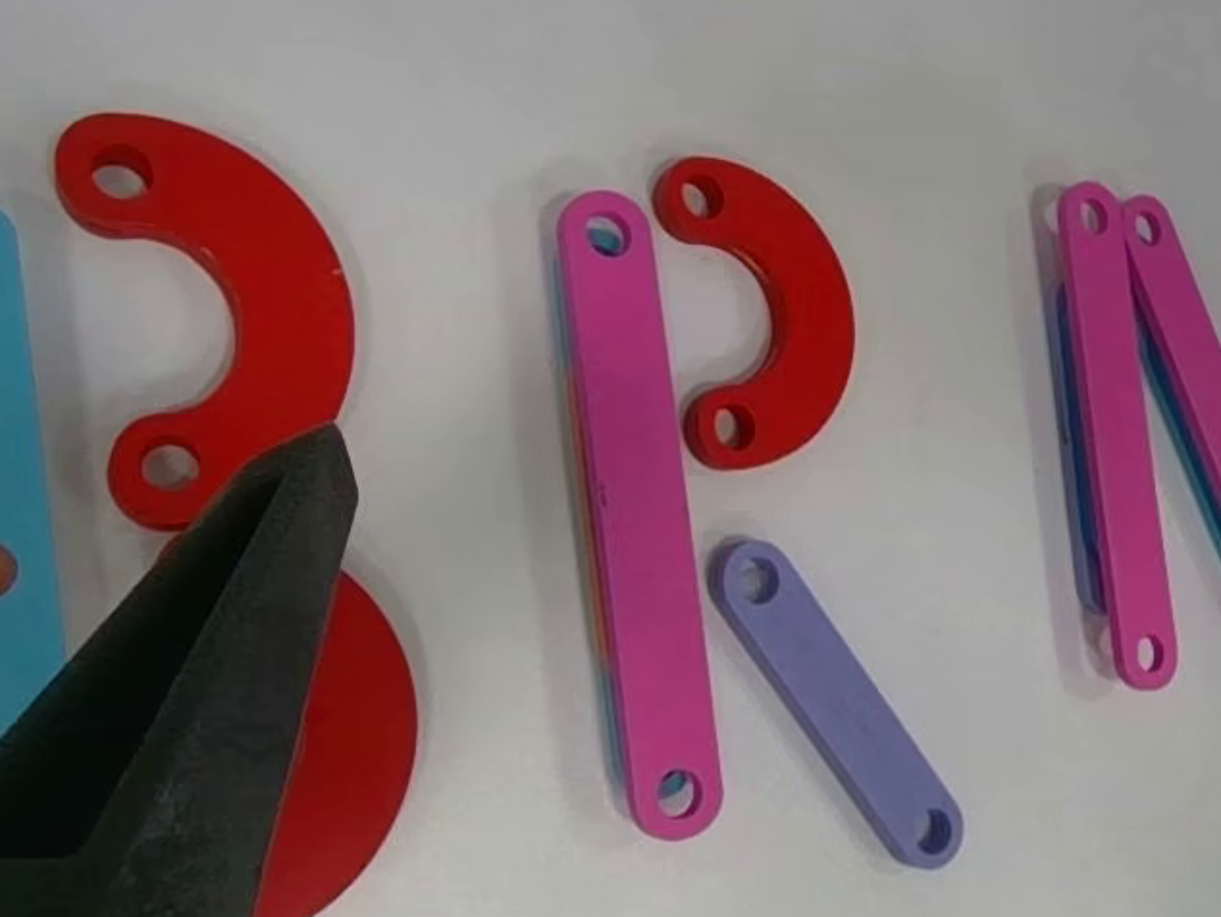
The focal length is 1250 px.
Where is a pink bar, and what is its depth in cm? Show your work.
Location: (613, 293)
Opposite edges: (600, 191), (676, 838)
Span in pixels = √((676 - 600)² + (838 - 191)²) = 651 px
Actual span ≈ 13.1 cm
Depth = focal length · actual span / span in pixels = 1250 · 13.1 / 651 = 25.2 cm
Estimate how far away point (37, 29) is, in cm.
21.6
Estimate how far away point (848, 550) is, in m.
0.286
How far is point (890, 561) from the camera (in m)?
0.292
